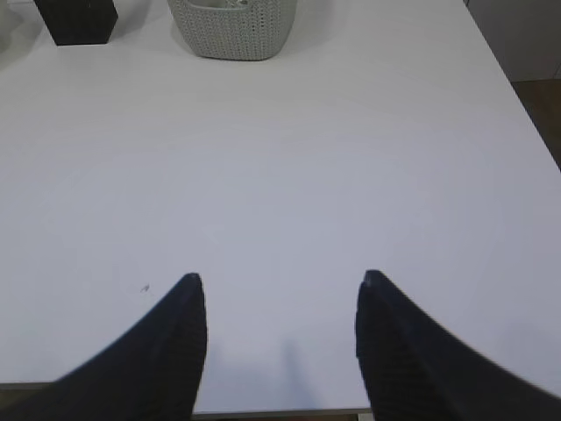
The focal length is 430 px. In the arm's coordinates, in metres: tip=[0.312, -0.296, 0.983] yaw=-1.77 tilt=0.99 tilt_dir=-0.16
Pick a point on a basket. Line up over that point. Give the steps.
Basket: at (232, 26)
Going straight down, the gripper lands at: (288, 394)
Error right in the picture ≈ -0.055 m
Error up in the picture ≈ 0.392 m
Picture right, in the arm's axes = (cos(yaw), sin(yaw)) = (cos(-1.77), sin(-1.77)) = (-0.198, -0.980)
Picture up, in the arm's axes = (-sin(yaw), cos(yaw)) = (0.980, -0.198)
Move = error right * picture right + error up * picture up = -0.055 * (-0.198, -0.980) + 0.392 * (0.980, -0.198) = (0.395, -0.024) m
Target = tip + move = (0.312, -0.296) + (0.395, -0.024) = (0.707, -0.320) m
Distance to move = sqrt(0.395^2 + (-0.024)^2) = 0.396 m
Lined up before the move (within 0.02 m)? 0.396 >= 0.02, so no
